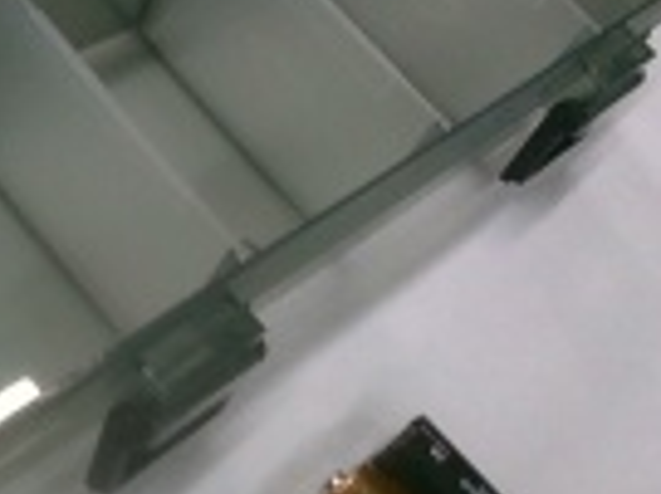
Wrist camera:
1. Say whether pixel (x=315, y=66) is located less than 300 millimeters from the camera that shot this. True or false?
True.
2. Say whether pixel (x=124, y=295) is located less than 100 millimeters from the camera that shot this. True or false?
False.
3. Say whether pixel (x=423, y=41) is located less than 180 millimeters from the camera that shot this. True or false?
False.
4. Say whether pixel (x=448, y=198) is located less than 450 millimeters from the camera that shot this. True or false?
True.
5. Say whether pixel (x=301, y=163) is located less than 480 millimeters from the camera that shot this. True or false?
True.
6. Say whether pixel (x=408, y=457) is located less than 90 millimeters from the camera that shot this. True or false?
False.
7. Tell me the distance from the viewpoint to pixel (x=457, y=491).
180 millimeters.
